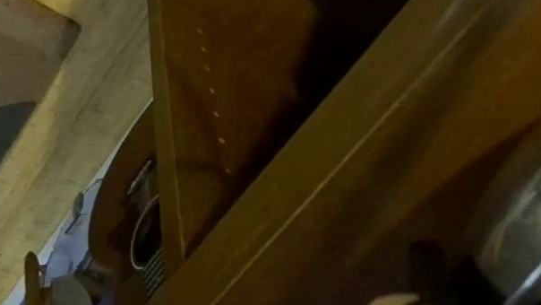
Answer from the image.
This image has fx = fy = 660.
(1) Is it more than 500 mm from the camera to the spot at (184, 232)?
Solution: Nope.
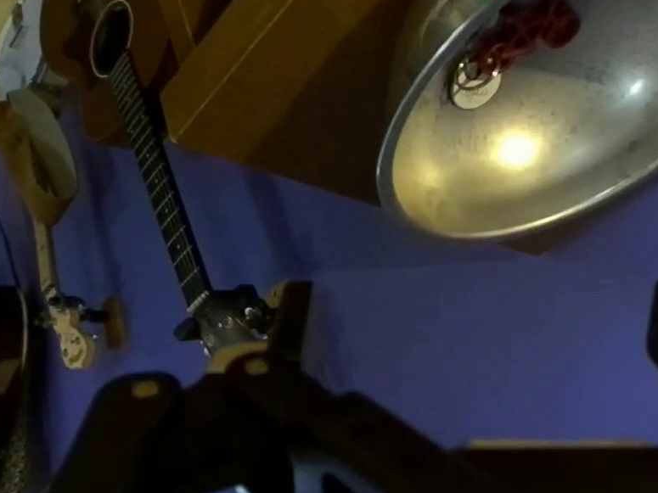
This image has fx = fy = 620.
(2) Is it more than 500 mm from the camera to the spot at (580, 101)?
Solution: Nope.
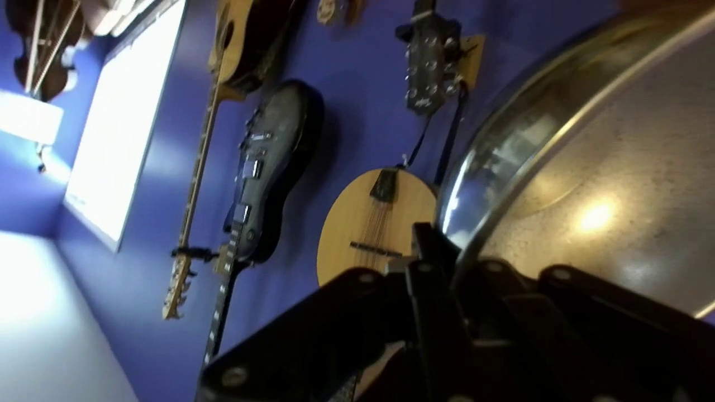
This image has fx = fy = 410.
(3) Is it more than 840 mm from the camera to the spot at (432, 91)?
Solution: Nope.
